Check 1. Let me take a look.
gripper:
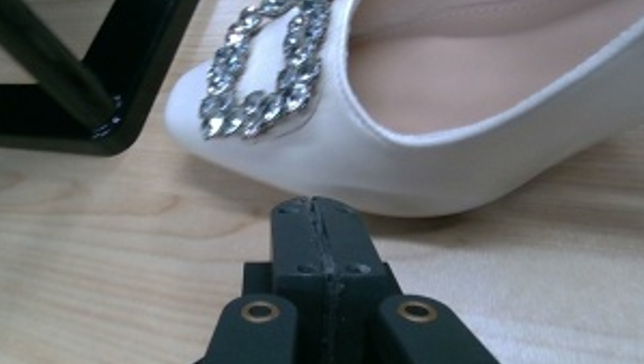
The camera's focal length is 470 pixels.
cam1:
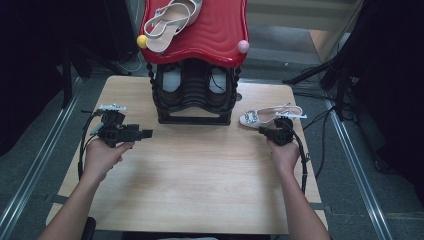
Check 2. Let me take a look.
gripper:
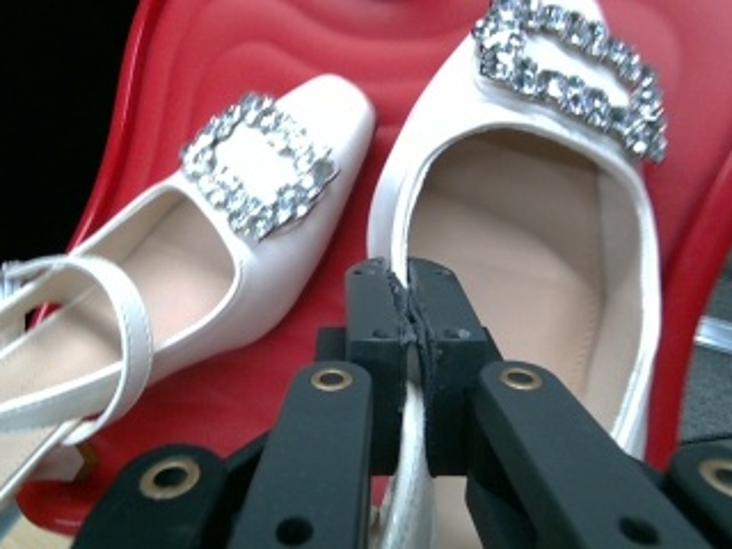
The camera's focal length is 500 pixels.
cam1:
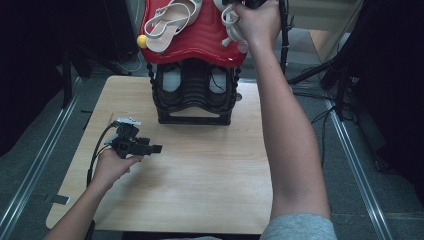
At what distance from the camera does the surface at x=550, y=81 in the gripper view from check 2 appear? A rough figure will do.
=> 13 cm
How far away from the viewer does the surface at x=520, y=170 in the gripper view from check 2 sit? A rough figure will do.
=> 17 cm
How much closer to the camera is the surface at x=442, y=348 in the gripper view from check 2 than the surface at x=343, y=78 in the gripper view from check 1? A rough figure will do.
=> 4 cm
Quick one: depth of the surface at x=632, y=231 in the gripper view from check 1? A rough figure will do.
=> 13 cm
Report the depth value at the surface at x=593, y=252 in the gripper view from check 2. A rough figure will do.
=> 16 cm
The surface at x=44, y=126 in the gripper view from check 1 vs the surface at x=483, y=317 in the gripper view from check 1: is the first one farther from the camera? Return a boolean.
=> True
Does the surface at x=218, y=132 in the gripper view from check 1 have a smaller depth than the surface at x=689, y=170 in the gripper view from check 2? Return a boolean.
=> True
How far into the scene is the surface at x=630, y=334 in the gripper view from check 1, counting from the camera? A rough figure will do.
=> 12 cm
